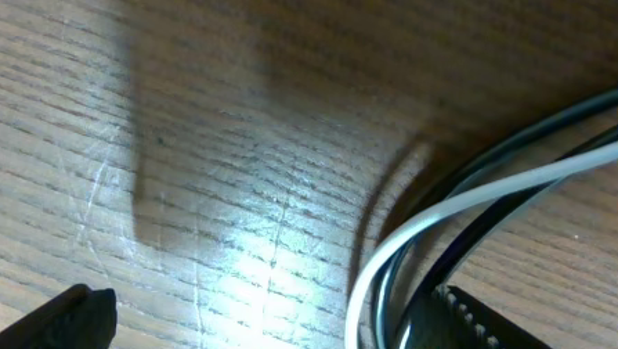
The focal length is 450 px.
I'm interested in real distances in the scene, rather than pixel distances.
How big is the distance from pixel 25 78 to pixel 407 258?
100mm

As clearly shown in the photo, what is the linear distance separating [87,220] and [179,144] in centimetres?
3.3

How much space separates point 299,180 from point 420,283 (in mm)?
43

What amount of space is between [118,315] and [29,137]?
5.5 centimetres

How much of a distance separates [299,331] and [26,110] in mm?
90

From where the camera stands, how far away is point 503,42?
9.5 cm

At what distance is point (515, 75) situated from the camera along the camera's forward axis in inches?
3.84

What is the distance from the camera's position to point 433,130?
0.335 ft

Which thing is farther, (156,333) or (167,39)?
(156,333)

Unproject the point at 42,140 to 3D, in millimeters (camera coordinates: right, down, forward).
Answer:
(-63, -8, 100)

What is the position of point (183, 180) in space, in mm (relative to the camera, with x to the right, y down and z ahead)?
(-30, 1, 106)

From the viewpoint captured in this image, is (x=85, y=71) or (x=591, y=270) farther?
(x=591, y=270)

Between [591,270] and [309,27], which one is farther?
[591,270]

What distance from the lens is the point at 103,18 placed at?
89 mm

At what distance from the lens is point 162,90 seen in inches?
3.79

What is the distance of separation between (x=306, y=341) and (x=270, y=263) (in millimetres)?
28

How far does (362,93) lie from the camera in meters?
0.098

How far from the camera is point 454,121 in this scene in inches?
3.99

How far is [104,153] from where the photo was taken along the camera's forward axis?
0.102 m

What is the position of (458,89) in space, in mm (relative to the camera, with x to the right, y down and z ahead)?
(32, -18, 98)

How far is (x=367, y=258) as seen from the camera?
117 mm
